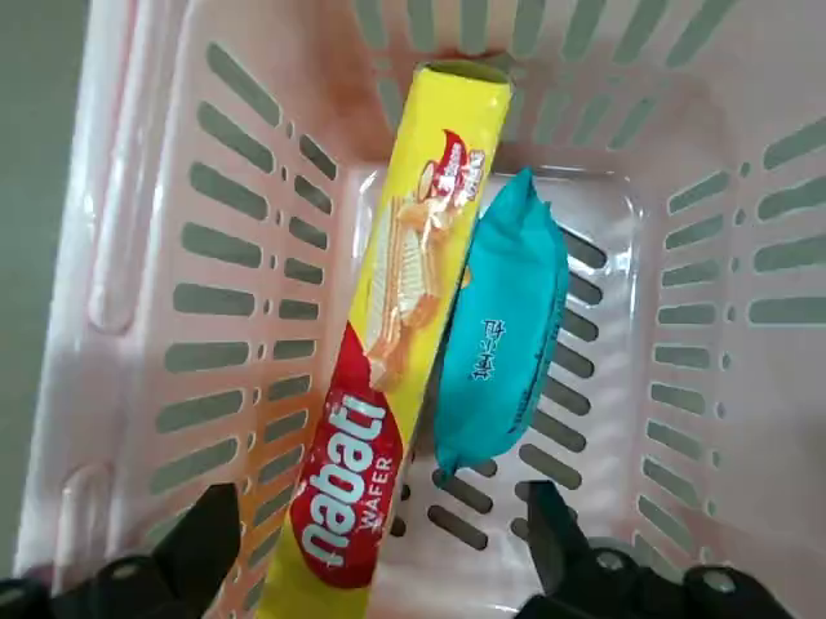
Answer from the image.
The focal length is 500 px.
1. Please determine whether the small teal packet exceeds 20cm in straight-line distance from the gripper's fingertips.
nope
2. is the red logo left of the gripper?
yep
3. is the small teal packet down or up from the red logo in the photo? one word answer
up
